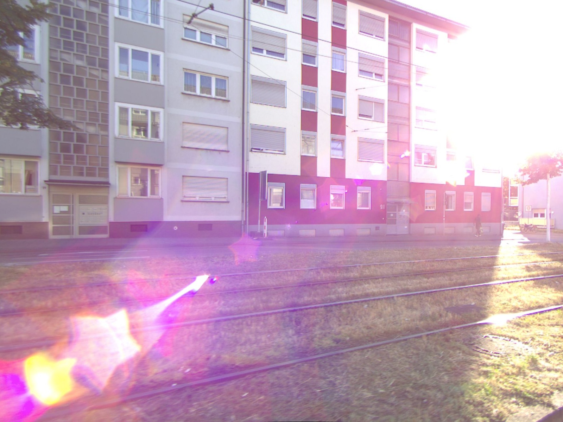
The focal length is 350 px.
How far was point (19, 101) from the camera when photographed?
8687 millimetres

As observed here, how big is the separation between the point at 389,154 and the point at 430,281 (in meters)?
20.2

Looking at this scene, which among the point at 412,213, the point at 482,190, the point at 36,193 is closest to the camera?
the point at 36,193

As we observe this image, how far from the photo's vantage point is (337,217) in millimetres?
22794

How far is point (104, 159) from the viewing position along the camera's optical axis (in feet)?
57.4

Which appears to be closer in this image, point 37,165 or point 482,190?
point 37,165

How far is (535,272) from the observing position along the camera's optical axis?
7.68m

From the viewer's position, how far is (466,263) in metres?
9.01

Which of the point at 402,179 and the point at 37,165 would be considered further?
the point at 402,179

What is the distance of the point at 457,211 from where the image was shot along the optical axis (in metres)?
27.1

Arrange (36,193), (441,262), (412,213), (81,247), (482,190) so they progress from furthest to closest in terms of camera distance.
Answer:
(482,190)
(412,213)
(36,193)
(81,247)
(441,262)

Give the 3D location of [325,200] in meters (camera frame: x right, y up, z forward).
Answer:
(2.90, 0.66, 22.42)

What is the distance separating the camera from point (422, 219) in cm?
2565

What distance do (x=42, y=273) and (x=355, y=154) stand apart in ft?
63.2

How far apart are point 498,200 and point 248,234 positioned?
22810mm

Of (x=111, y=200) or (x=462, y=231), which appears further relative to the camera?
(x=462, y=231)

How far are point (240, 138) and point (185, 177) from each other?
12.4ft

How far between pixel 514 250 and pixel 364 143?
1352 cm

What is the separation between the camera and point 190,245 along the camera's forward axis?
14.6m

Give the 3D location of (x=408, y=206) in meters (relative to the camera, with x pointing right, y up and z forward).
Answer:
(9.48, 0.29, 25.16)

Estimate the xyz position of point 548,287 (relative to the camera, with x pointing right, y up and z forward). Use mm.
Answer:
(4965, -1371, 6091)

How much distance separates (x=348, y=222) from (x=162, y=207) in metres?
11.7

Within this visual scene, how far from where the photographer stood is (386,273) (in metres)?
7.56
